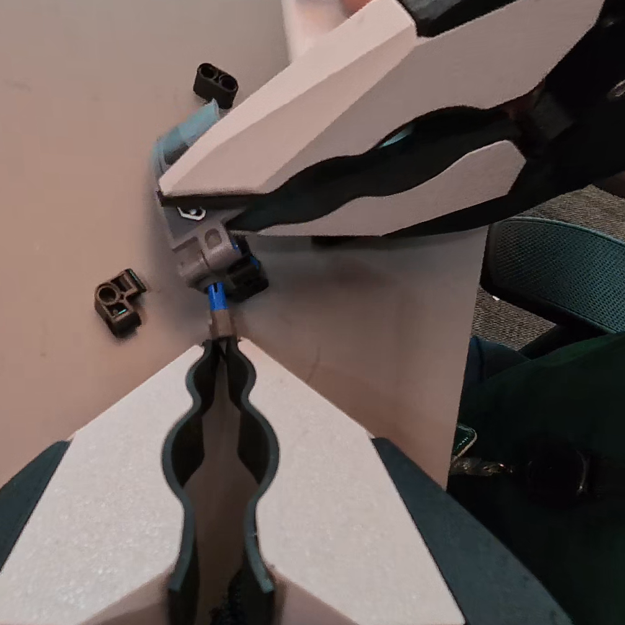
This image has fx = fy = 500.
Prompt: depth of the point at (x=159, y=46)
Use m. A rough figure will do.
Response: 0.19m

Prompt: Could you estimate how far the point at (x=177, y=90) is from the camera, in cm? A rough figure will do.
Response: 19cm

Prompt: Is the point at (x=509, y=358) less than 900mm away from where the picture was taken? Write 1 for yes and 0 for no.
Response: 1

